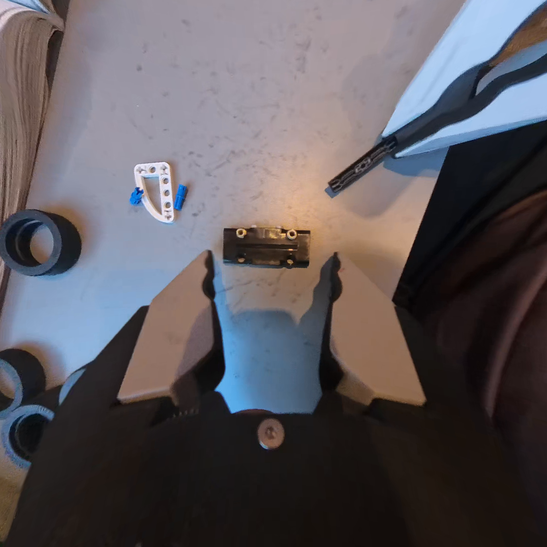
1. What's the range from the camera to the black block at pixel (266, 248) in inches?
5.9 inches.
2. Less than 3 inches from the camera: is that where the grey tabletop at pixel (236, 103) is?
No.
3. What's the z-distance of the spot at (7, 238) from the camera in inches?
5.7 inches.
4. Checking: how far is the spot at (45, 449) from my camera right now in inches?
2.0 inches.
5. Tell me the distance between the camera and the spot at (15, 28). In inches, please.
5.1 inches.
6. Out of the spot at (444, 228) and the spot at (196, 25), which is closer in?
The spot at (196, 25).
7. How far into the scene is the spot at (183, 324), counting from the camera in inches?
3.2 inches.
